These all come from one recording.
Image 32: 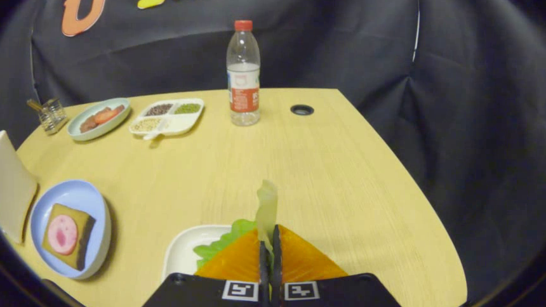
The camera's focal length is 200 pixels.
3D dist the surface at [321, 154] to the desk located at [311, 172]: 5.2 cm
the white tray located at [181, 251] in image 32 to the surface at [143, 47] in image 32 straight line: 75.4 cm
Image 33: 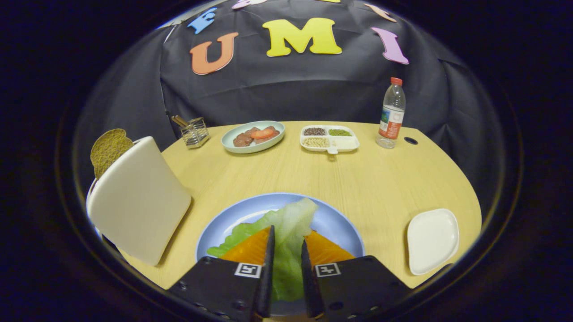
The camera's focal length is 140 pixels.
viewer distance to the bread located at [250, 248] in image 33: 9.3 cm
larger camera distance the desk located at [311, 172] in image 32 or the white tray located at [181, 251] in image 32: the desk
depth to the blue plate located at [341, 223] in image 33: 15.6 cm
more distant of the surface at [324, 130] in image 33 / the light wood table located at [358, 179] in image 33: the surface at [324, 130] in image 33
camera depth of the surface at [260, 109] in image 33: 66.3 cm
